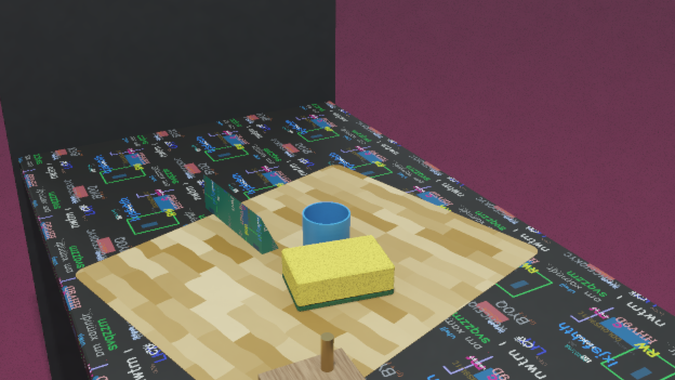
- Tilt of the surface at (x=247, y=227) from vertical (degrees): 0
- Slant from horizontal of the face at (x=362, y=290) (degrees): 88
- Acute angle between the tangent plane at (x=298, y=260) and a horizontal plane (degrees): 0
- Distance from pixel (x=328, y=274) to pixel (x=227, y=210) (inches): 8.5
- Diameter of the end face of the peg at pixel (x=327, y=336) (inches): 0.5
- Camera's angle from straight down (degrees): 63
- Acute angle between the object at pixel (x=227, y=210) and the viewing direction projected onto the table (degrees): 37
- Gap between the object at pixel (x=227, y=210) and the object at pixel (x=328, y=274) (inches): 2.2
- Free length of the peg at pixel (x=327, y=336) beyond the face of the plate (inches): 1.4
